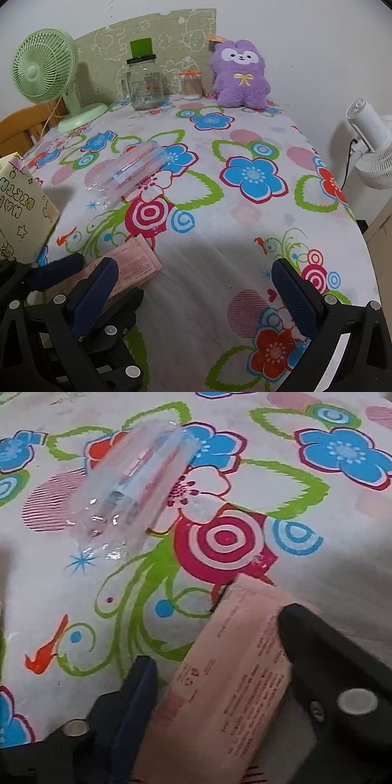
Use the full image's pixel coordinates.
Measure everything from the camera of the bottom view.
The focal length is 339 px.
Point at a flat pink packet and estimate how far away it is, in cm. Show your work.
Location: (229, 687)
Opposite edges: (177, 668), (272, 720)
Size in pixels = √((272 - 177)² + (720 - 668)²) = 108 px
True size ≈ 3.9 cm
Distance = focal length · true size / size in pixels = 339 · 3.9 / 108 = 12.2 cm
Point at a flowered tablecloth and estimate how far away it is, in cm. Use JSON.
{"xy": [333, 544], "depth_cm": 16.7}
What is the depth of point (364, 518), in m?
0.180
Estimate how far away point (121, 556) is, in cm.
16.5
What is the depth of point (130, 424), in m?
0.257
